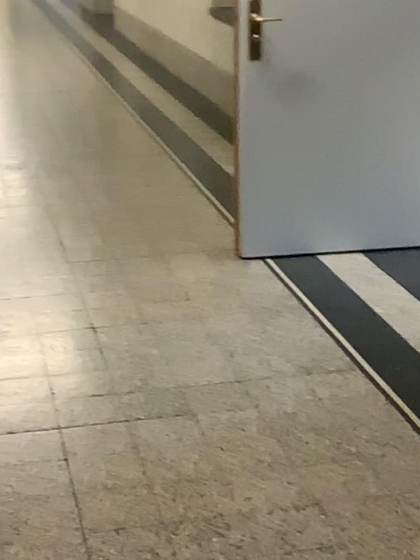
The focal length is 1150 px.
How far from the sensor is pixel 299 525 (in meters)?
2.85

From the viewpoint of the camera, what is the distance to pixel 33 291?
14.7 ft

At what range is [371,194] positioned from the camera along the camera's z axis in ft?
16.1

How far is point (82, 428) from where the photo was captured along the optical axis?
338 centimetres

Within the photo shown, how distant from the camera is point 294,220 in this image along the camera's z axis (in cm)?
489

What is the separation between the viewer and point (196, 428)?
133 inches

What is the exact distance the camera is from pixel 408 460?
10.4 ft

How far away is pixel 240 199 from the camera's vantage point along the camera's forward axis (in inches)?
189
